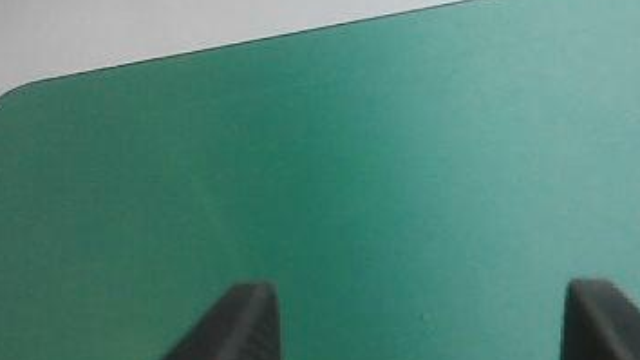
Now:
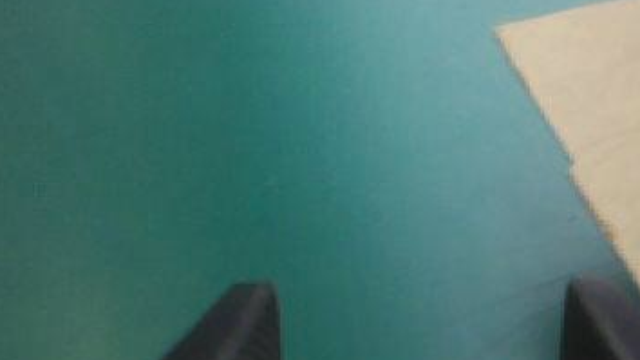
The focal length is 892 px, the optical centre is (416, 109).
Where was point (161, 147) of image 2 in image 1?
[332, 265]
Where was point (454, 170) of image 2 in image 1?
hidden
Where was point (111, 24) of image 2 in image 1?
[277, 138]
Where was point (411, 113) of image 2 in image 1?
[573, 247]
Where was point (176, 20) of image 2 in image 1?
[339, 138]
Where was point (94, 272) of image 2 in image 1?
out of view
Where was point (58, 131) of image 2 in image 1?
[233, 242]
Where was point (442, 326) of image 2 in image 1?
out of view
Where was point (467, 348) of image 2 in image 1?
out of view
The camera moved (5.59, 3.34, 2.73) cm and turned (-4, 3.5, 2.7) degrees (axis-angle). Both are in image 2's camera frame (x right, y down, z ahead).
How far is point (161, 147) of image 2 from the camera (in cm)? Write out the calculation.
Match in image 1: (332, 265)
Lens distortion: small
Corrected for the turn = (332, 265) rotated by (4, -3.5, -2.7) degrees = (284, 207)
Disparity in x = 284 − 161 = 123 px
Pixels from centre = 284 − 416 = -132 px
Depth = (focal length × move right − pixels from centre × move ahead) / disparity = (892 × 5.59 − (-132) × 2.73) / 123 = (4986.28 − (-360.36)) / 123 = 5346.64 / 123 = 43.5 cm
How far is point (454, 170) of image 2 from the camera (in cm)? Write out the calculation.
Match in image 1: hidden, so can't triangulate
Estimated depth ≈ 40.3 cm
